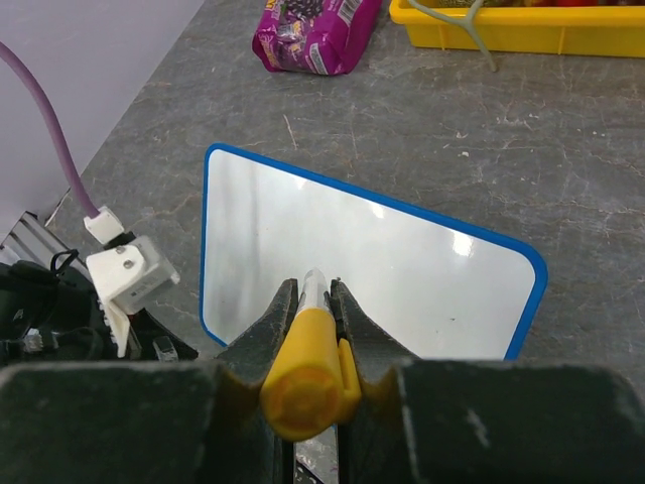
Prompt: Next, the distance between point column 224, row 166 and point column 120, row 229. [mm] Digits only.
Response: 114

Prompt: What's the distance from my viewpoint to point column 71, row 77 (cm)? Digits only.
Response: 68.5

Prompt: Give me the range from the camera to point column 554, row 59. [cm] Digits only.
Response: 41.5

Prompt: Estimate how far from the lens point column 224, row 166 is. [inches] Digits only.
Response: 14.1

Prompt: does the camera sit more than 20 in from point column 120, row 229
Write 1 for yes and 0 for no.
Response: 0

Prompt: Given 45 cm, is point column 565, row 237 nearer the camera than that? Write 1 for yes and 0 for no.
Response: 1

